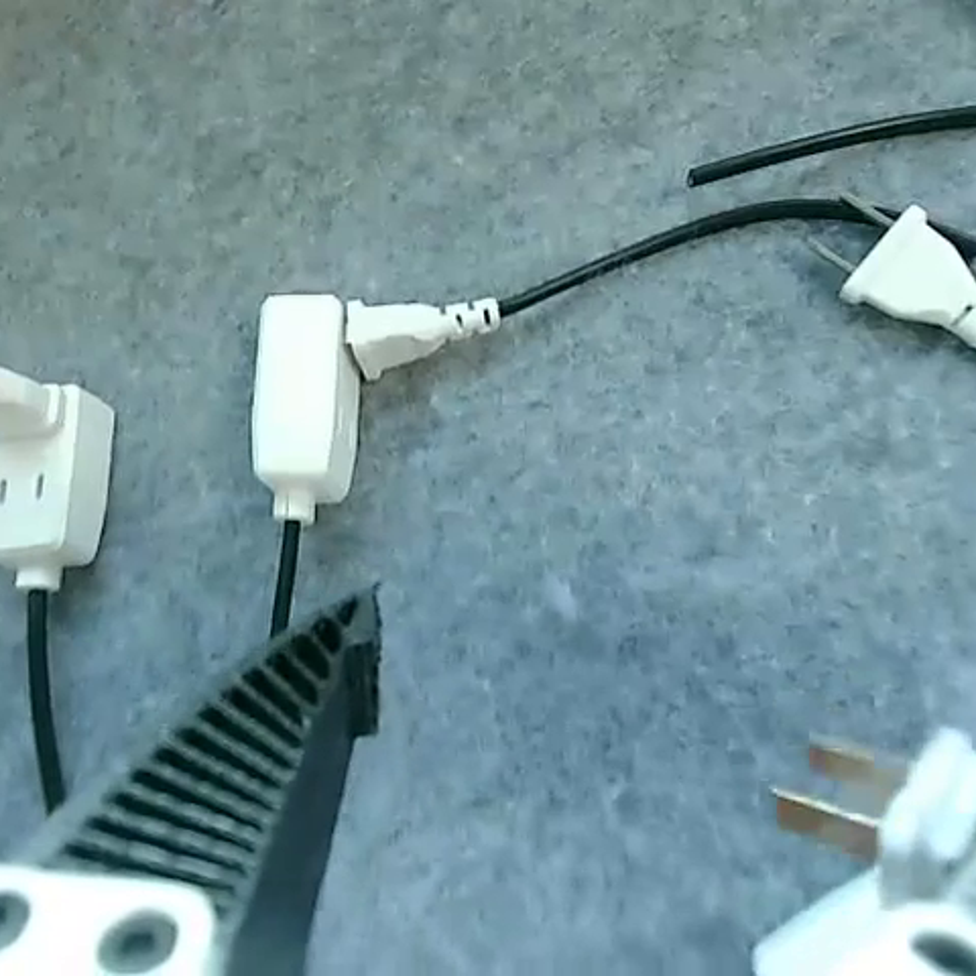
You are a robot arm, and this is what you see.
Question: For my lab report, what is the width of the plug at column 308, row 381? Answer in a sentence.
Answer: Side to side, the width of the plug at column 308, row 381 is about 2.5 cm.

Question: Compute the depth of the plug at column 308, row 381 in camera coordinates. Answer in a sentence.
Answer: Along the camera's viewing axis, the plug at column 308, row 381 is 21.1 cm out.

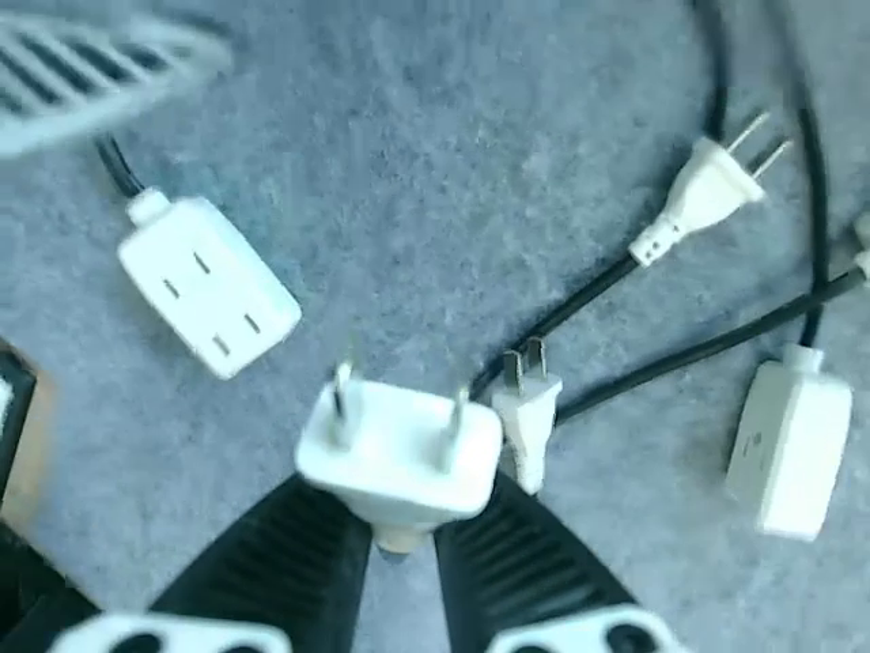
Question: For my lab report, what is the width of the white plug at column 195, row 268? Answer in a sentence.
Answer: Side to side, the width of the white plug at column 195, row 268 is about 3.3 cm.

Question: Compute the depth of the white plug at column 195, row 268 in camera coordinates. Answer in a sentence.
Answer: Along the camera's viewing axis, the white plug at column 195, row 268 is 17.7 cm out.

